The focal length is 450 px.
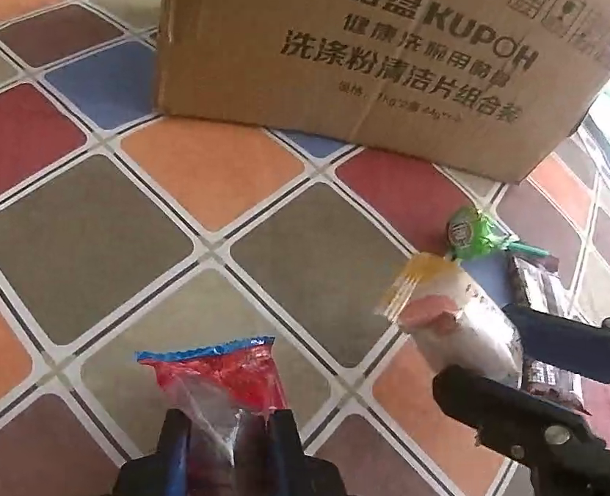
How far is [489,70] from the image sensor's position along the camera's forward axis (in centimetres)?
19.6

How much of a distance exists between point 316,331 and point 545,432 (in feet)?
0.304

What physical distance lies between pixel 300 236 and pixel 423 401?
3.33 inches

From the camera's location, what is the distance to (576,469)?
8.4 cm

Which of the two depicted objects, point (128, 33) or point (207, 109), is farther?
point (128, 33)

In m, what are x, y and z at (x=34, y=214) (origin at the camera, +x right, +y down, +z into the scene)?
(-0.106, -0.016, 0.156)

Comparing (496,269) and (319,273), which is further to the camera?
(496,269)

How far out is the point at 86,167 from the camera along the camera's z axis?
0.178 meters

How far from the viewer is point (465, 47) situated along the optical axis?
185mm

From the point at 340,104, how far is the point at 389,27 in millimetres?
49

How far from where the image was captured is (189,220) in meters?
0.178

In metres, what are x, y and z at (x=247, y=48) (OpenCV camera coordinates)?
(-0.022, -0.086, 0.180)

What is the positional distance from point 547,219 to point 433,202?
0.104 m

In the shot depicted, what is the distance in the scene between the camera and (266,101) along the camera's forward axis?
0.680ft

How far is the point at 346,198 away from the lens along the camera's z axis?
215 mm

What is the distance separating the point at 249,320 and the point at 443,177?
0.501 ft

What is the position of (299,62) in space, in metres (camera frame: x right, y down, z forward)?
(0.000, -0.082, 0.190)

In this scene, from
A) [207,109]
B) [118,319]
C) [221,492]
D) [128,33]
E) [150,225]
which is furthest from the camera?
[128,33]

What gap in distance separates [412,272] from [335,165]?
0.091m

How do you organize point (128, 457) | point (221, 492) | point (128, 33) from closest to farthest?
point (221, 492)
point (128, 457)
point (128, 33)

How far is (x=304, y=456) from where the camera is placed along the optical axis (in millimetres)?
92

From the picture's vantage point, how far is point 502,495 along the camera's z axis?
15.3cm

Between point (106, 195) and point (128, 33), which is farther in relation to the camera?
point (128, 33)
